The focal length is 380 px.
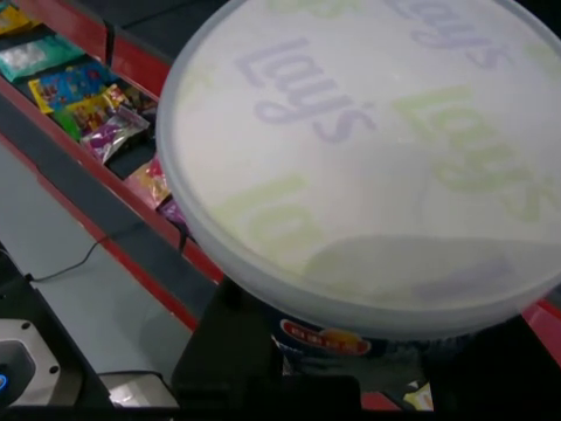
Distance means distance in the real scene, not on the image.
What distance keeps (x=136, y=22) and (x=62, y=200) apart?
1.162m

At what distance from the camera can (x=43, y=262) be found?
132.9 centimetres

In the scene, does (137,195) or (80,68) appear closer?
(137,195)

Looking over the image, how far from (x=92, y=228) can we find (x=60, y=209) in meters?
0.196

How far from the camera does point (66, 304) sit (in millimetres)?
1247

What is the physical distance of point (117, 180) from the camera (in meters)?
0.885

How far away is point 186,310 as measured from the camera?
113.2 cm

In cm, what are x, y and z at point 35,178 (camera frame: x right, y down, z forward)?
(-90.4, -12.0, 152.2)

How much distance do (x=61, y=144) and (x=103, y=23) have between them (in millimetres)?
639

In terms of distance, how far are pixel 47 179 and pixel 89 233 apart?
27.2 cm

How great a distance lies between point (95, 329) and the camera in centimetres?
120.0

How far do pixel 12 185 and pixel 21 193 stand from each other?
0.059 m

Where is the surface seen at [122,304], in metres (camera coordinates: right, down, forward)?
(-0.482, 0.290, 1.235)

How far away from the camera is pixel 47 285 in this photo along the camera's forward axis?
1289mm

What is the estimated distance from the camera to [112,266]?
130.9 cm

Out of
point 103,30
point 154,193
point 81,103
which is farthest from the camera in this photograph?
point 81,103

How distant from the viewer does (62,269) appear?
4.305 ft

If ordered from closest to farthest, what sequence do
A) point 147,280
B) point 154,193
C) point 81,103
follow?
point 154,193 → point 81,103 → point 147,280

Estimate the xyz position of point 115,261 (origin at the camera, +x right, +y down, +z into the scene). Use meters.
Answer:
(-0.536, 0.167, 1.316)

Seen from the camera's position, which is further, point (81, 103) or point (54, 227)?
point (54, 227)

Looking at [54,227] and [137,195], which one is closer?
[137,195]

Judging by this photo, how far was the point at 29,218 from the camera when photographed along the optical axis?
1426mm

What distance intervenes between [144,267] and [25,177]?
0.687 m
